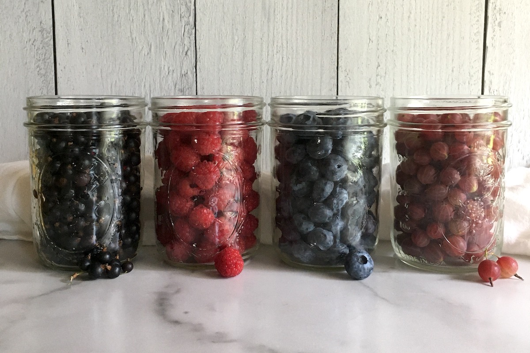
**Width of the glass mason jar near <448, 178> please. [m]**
0.064 m

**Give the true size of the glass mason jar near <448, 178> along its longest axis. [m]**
0.100 m

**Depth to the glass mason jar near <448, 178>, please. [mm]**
433 mm

